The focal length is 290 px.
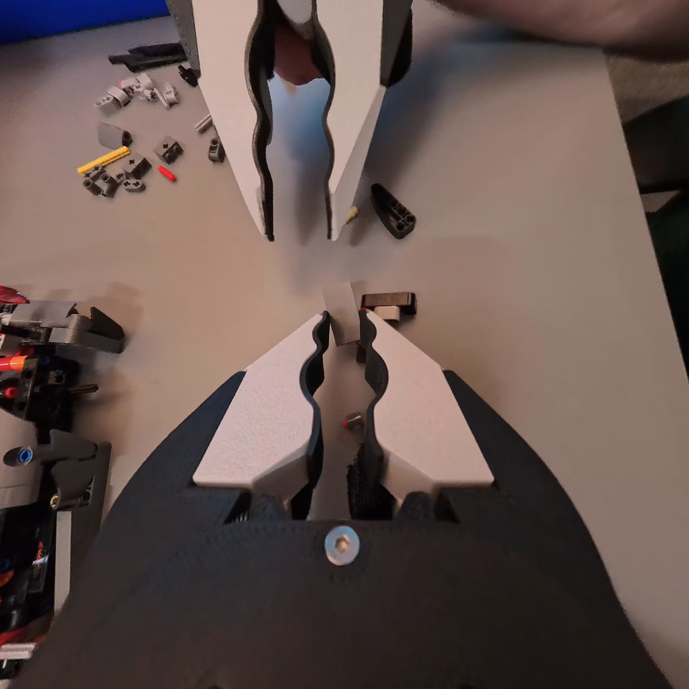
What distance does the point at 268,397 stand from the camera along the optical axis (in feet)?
0.276

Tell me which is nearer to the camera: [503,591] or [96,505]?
[503,591]

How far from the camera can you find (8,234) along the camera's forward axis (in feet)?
0.688

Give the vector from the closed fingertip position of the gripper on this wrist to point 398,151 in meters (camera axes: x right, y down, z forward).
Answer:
(0.038, -0.120, 0.051)

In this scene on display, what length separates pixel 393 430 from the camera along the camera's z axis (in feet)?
0.243

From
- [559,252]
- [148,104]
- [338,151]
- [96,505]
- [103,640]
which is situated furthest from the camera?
[148,104]

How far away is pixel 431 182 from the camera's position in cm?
19.5

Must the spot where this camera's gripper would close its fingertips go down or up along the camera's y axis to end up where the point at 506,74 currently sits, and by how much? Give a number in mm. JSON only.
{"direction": "up", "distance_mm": 183}

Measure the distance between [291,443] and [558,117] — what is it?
0.903 feet

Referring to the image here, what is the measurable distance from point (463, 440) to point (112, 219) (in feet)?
0.861

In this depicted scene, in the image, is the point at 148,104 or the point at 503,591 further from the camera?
the point at 148,104

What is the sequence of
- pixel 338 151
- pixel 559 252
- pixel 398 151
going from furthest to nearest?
1. pixel 398 151
2. pixel 559 252
3. pixel 338 151

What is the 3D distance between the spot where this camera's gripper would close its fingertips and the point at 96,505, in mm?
166

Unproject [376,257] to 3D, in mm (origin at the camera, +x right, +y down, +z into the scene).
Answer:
(20, -55, 184)

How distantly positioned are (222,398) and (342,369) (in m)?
0.090

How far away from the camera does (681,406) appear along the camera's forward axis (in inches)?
5.87

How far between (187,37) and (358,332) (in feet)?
0.446

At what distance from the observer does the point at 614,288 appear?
167 mm

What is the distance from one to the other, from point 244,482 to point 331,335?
0.115m

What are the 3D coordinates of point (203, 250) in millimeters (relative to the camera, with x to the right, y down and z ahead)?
(-95, -63, 194)

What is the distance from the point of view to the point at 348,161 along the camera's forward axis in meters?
0.128

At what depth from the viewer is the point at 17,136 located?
0.235 meters

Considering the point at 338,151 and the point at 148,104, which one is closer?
the point at 338,151

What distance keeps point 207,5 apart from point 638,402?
0.260 metres

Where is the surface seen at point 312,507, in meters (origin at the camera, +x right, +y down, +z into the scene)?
(-0.017, 0.085, 0.150)

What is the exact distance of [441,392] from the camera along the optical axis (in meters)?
0.086

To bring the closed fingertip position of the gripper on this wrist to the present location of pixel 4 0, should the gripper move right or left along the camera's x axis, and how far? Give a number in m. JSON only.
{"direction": "left", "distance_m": 0.279}
